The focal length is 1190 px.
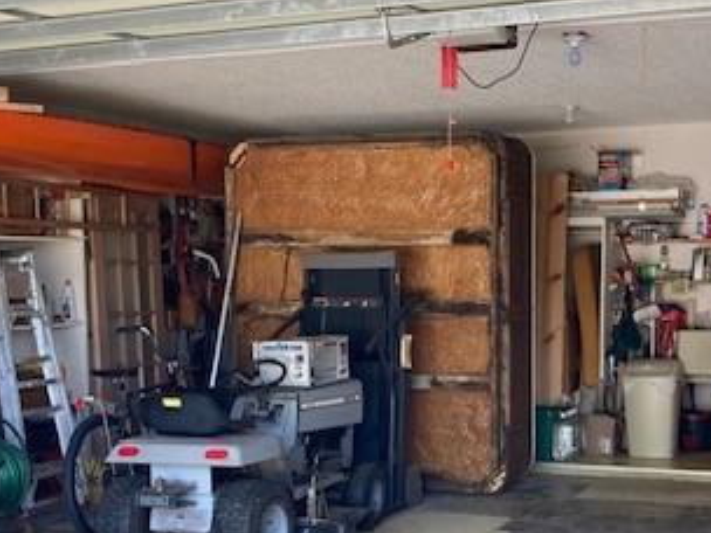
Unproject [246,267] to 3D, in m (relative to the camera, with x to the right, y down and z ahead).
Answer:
(-0.76, 0.01, 8.57)

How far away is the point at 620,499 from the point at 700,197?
2.73m

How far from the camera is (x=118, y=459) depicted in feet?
19.0

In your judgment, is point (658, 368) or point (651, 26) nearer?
point (651, 26)

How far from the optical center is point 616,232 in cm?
924

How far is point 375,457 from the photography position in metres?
7.22

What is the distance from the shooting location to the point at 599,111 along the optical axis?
815 centimetres

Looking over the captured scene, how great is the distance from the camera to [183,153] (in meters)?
8.08

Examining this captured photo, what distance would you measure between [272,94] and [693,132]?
3.41m

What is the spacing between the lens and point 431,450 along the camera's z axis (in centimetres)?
790

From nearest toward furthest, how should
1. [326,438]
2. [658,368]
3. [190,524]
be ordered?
[190,524]
[326,438]
[658,368]

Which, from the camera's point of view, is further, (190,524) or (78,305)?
(78,305)

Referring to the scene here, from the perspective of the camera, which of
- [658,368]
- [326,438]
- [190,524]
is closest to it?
[190,524]

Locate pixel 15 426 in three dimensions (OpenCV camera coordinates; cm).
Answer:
(-200, 95, 716)

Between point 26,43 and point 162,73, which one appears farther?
point 162,73

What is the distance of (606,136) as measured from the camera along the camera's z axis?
30.2 feet

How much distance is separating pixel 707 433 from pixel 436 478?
2387mm

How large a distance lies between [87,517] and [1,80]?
260 cm

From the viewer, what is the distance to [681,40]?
5787mm

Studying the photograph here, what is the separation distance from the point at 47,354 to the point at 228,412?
1.91 metres

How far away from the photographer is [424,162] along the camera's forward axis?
26.1ft

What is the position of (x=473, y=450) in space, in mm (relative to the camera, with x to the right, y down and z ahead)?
(779, 1211, 7781)

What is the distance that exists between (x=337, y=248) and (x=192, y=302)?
1.86 m
